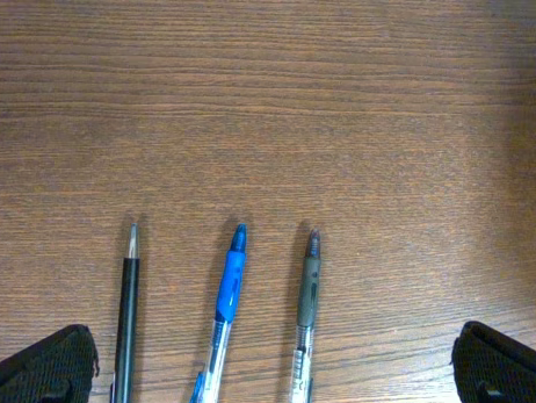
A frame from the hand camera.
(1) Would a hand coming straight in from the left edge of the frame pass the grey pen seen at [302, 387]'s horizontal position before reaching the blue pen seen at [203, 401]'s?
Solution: no
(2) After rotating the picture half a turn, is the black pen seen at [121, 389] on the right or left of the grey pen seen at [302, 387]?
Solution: right
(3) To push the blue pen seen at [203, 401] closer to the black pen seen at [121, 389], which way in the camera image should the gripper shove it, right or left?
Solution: left
